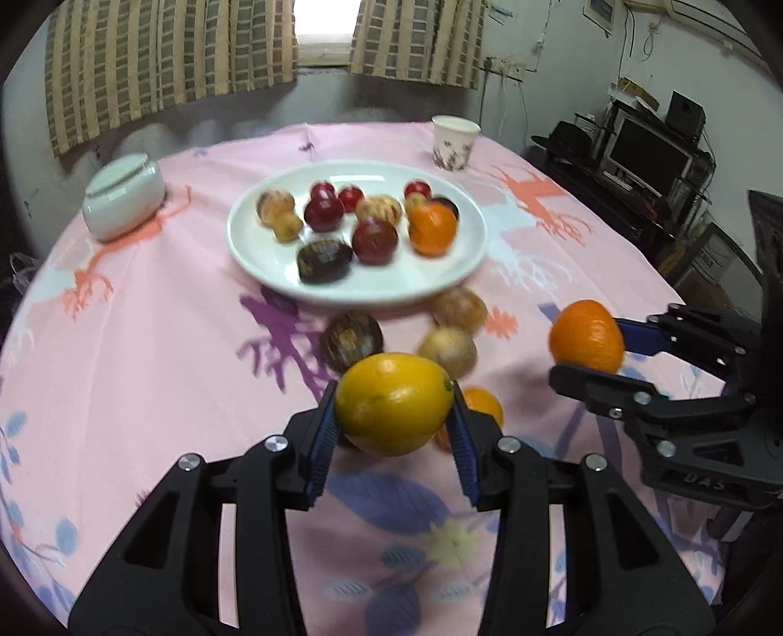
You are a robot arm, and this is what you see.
Side to side, the width of the yellow fruit at <392, 400> is about 4cm.
For the yellow fruit at <392, 400> versus the white oval plate at <411, 277>, the deeper object is the white oval plate.
From the camera's viewpoint, the closer of the red tomato at <349, 195> and the paper cup at <455, 133> is the red tomato.
